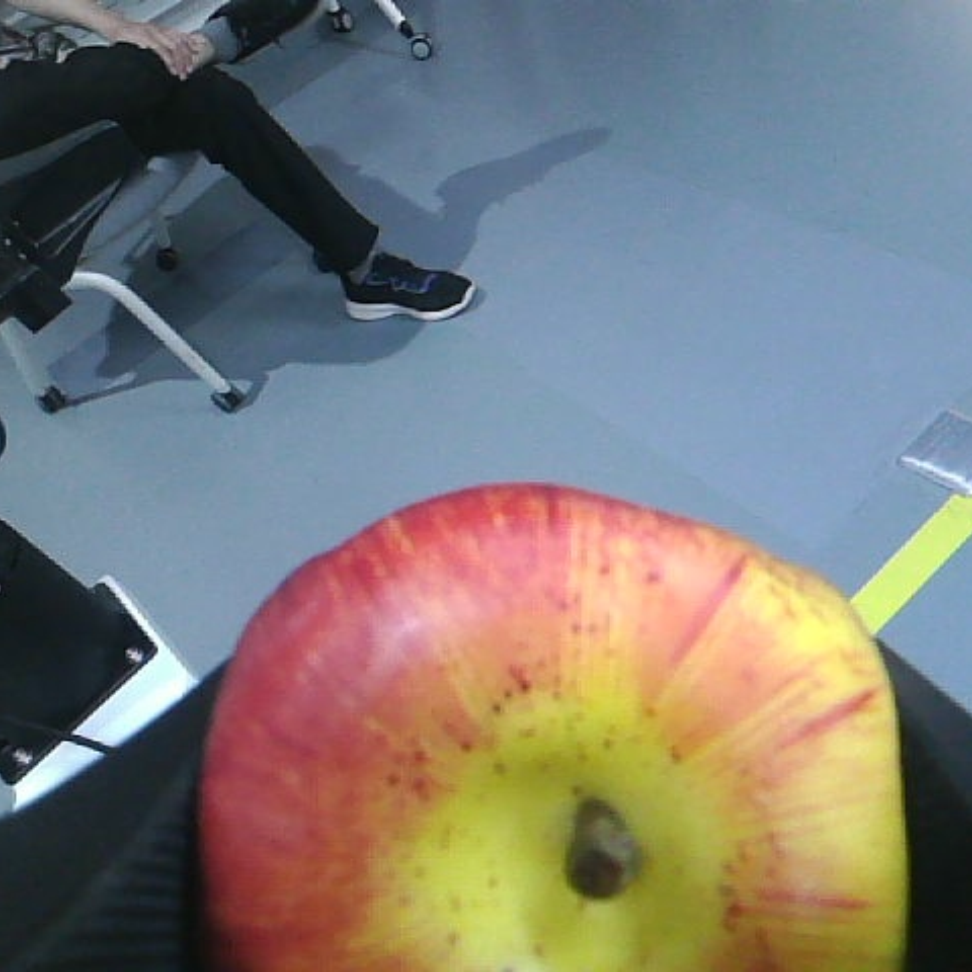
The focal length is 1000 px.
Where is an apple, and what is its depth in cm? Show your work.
Pixel: (543, 727)
Opposite edges: (211, 727), (896, 727)
Size in the image = 896 − 211 = 685 px
Physical size ≈ 6.3 cm
Depth = focal length × physical size / size in the image = 1000 × 6.3 / 685 = 9.2 cm
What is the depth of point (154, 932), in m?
0.081
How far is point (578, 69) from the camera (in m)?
2.603
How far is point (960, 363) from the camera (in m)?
1.522
